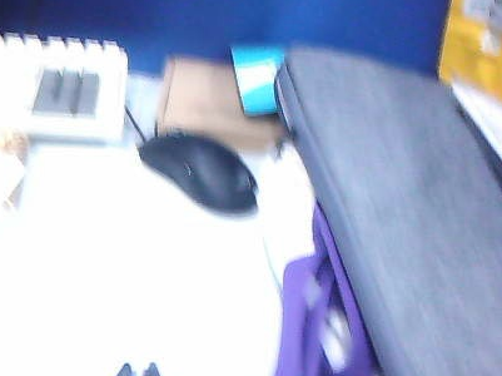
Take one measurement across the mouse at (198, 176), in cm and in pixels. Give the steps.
Actual size ≈ 5.5 cm
Endpoints: (186, 194), (222, 145)
Size in pixels = √((222 - 186)² + (194 - 145)²) = 61 px
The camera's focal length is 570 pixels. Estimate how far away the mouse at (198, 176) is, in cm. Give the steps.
Depth = focal length · actual size / size in pixels = 570 · 5.5 / 61 = 51.4 cm
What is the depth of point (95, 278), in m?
0.382
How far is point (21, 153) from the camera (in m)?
0.475
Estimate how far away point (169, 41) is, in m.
0.680
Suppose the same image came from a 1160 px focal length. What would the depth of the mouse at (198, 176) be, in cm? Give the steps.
Depth = focal length · actual size / size in pixels = 1160 · 5.5 / 61 = 104.6 cm
